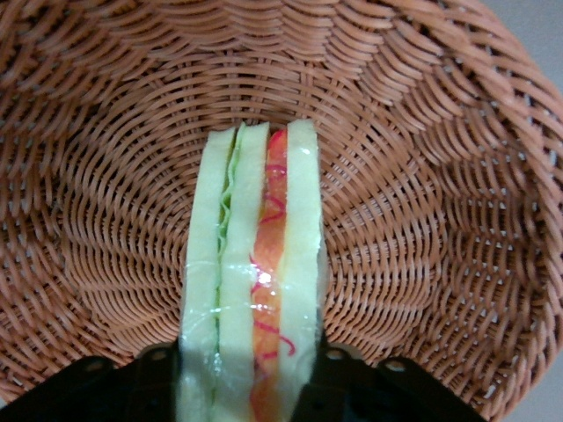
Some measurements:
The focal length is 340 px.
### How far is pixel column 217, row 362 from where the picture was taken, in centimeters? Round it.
Roughly 11 centimeters.

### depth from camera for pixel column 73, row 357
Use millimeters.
It's roughly 206 millimeters from the lens.

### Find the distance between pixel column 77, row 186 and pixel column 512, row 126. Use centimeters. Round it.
I'd say 20 centimeters.

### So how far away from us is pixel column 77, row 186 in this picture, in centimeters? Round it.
I'd estimate 18 centimeters.

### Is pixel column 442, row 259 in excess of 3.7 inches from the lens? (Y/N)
Y.

